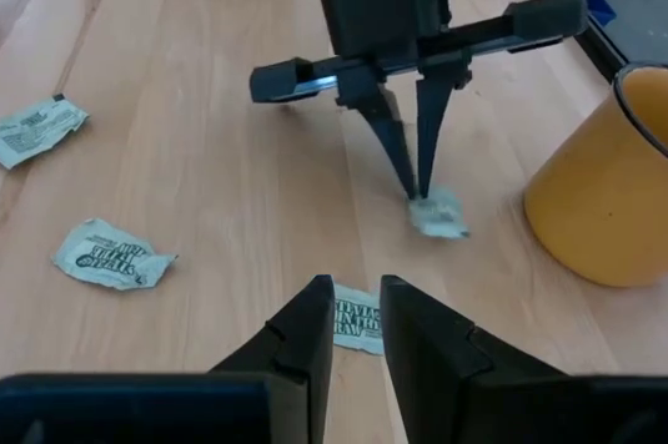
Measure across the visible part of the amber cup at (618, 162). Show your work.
Physical size ≈ 12.3 cm
Opposite edges: (618, 74), (618, 286)
Size in pixels = 286 − 74 = 212 px
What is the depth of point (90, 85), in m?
0.265
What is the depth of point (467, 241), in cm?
25.3
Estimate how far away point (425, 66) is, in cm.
21.9
